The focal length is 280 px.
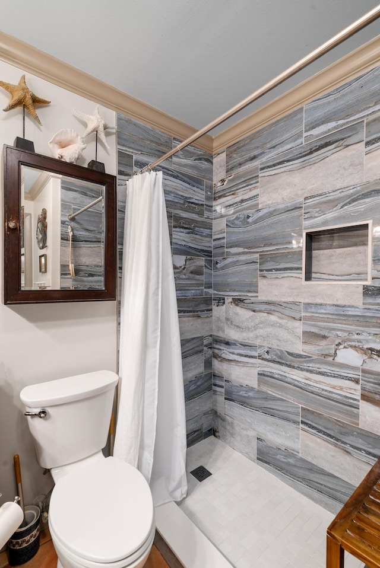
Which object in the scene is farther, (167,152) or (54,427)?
(167,152)

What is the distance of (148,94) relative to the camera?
5.82 ft

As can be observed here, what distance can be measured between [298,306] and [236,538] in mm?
1302

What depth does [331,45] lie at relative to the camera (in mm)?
840

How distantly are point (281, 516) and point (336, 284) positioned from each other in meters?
1.36

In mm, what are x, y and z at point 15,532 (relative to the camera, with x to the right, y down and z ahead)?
(-822, 1175, 1317)

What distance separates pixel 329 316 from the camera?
160cm

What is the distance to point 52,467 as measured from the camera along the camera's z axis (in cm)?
138

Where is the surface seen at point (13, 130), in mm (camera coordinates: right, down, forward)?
(-900, -785, 1423)

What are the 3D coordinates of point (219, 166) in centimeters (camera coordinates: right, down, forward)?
(25, -96, 229)

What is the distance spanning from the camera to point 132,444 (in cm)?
153

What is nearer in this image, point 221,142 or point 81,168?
point 81,168

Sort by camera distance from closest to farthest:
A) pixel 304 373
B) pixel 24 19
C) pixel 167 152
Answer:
pixel 24 19 < pixel 304 373 < pixel 167 152

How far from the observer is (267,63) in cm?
153

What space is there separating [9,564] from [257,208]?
2401 mm

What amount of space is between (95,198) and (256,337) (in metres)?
1.40

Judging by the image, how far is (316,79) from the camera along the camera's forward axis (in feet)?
5.33

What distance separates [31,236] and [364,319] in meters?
1.77

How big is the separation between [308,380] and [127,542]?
4.03ft

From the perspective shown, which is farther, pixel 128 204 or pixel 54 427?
pixel 128 204

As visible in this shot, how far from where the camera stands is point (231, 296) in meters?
2.18

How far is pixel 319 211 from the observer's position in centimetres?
166

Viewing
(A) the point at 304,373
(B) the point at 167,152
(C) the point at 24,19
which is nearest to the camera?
(C) the point at 24,19
